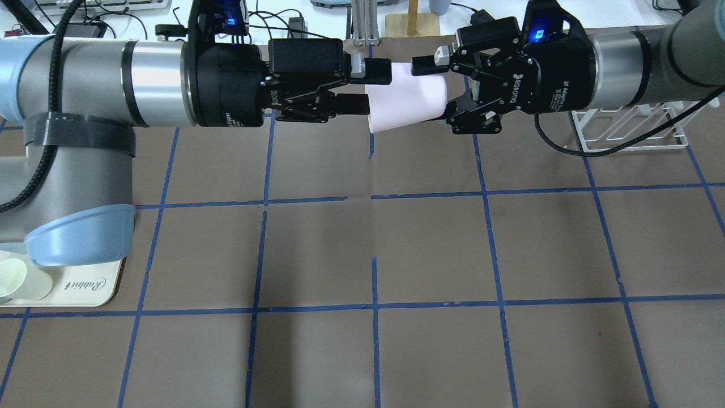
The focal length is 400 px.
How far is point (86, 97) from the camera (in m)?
0.319
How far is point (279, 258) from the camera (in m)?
0.837
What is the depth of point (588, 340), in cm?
74.1
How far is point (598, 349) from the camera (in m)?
0.735
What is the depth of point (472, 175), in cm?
89.6
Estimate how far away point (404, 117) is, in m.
0.423
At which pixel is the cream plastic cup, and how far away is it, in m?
(13, 271), 0.804 m
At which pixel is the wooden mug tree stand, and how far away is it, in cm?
(411, 23), 114.1 cm
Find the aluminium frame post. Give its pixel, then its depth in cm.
(365, 12), 97.4 cm
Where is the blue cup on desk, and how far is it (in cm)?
(438, 7), 118.1 cm
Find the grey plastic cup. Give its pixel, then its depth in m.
(38, 284), 0.797 m
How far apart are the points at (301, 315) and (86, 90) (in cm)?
56.9
